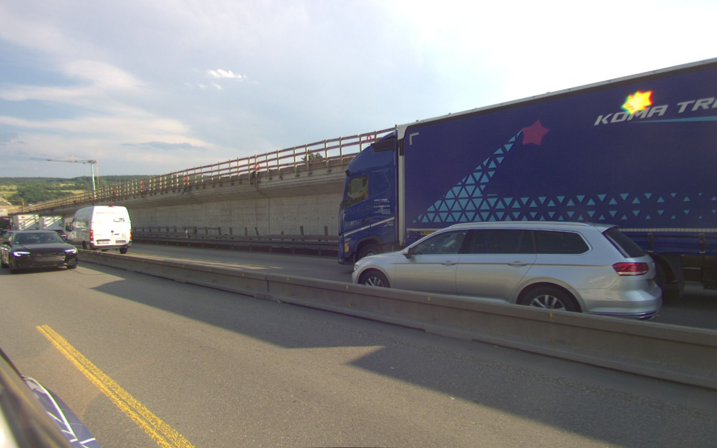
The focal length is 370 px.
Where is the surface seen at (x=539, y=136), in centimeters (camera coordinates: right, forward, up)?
(378, 756, 170)

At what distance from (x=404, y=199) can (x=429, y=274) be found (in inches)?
168

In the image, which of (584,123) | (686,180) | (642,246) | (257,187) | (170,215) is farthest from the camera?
(170,215)

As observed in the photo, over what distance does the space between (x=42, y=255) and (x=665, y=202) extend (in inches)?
719

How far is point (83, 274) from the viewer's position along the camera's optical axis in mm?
12318

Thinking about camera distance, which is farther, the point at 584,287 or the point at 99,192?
the point at 99,192

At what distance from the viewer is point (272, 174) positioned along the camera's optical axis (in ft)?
79.3

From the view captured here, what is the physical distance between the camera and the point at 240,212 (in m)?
28.6

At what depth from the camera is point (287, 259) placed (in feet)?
54.6

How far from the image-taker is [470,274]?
5287mm

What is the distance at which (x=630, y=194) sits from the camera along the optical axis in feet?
21.7

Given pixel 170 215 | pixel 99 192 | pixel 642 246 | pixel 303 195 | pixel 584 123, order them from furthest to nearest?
pixel 99 192 > pixel 170 215 > pixel 303 195 > pixel 584 123 > pixel 642 246

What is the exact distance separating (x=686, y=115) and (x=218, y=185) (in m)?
27.1

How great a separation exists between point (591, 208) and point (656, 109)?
189 cm

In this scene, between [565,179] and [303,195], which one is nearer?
[565,179]

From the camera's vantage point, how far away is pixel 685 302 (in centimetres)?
393

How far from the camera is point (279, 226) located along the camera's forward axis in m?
25.5

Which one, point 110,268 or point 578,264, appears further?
point 110,268

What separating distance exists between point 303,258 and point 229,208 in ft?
48.7

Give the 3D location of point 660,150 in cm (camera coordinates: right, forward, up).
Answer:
(525, 635, 119)

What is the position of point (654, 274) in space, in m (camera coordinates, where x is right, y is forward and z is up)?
(3.26, 4.03, -0.54)

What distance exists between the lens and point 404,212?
32.0 feet

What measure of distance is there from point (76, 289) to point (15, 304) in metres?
1.94
